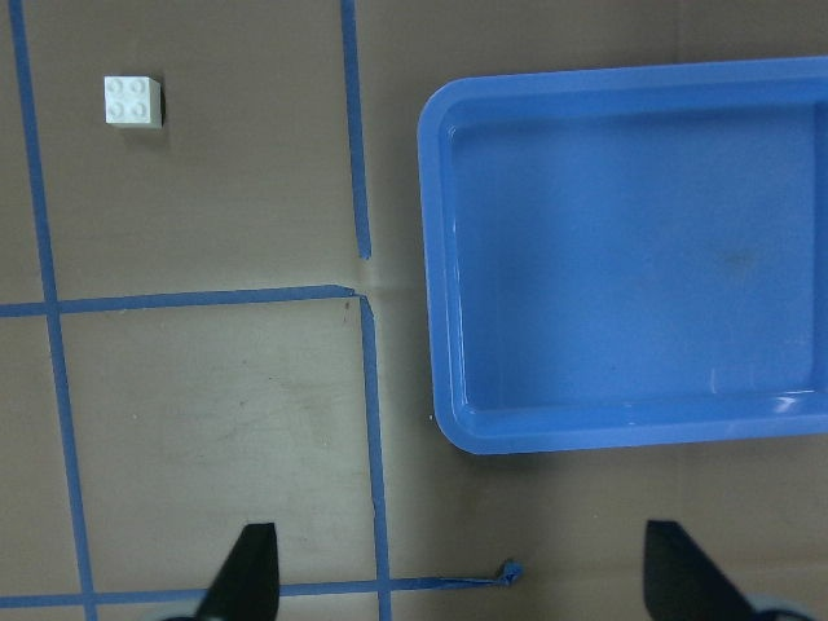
How far to go forward till I'm level with the white block?
Options: 7.6 cm | 4.0 cm | 27.5 cm | 14.4 cm
27.5 cm
right shift needed to reach the white block?
Options: Yes | No
No
